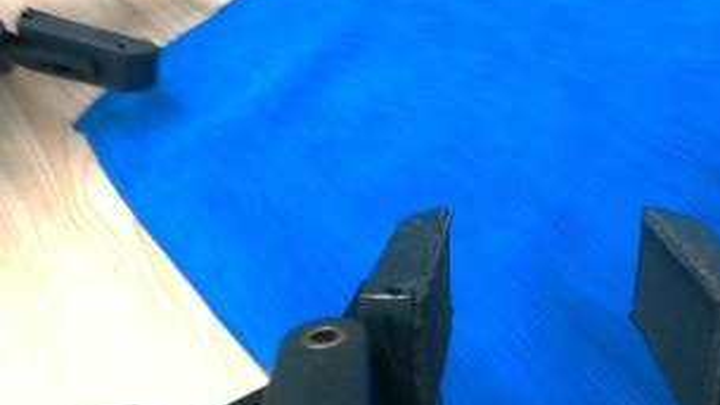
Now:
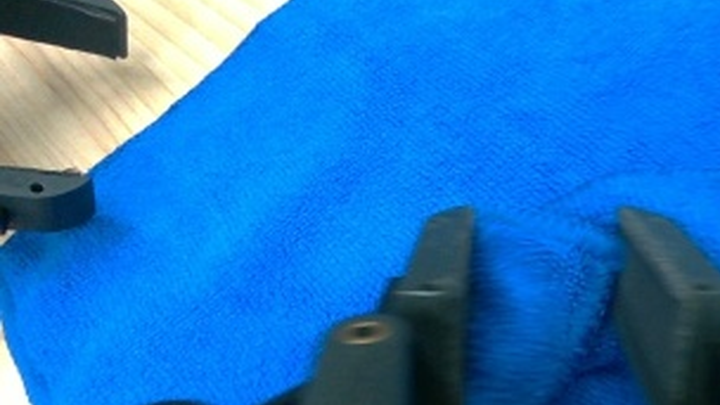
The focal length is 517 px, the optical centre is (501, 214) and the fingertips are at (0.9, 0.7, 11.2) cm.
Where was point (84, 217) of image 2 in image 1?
[151, 83]
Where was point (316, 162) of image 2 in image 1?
[334, 38]
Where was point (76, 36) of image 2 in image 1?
out of view
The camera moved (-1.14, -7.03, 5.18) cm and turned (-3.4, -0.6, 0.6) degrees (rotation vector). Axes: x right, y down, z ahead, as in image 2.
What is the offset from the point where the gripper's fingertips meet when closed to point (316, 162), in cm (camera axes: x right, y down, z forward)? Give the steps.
Same point in image 1: (334, 38)
Lens distortion: small
Corrected for the turn = (334, 38) rotated by (3.4, 0.6, -0.6) degrees = (334, 5)
Shift in y = 5 − 162 = -157 px
Pixels from centre = 5 − 214 = -209 px
Depth = (focal length × move down − pixels from centre × move ahead) / shift = (517 × (-7.03) − (-209) × 5.18) / (-157) = (-3634.51 − (-1082.62)) / (-157) = -2551.89 / (-157) = 16.3 cm
Right of the camera = (x − centre x) × depth / focal length = (316 − 501) × 16.3 / 517 = -5.8 cm
Down from the camera = (y − centre y) × depth / focal length = (162 − 214) × 16.3 / 517 = -1.6 cm
From the fingertips = (right, down, depth) − fingertips = (-5.8, -1.6, 16.3) − (0.9, 0.7, 11.2) = (-6.7, -2.3, 5.1) cm
Would the fingertips close on that exact spot? no
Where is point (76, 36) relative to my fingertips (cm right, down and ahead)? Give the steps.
Same point in image 1: out of view, so can't triangulate
Depth ≈ 18.1 cm
Right of the camera = (x − centre x) × depth / focal length = (76 − 501) × 18.1 / 517 = -14.9 cm
Down from the camera = (y − centre y) × depth / focal length = (36 − 214) × 18.1 / 517 = -6.2 cm
From the fingertips = (right, down, depth) − fingertips = (-14.9, -6.2, 18.1) − (0.9, 0.7, 11.2) = (-15.8, -6.9, 6.9) cm
Would the fingertips close on that exact spot? no
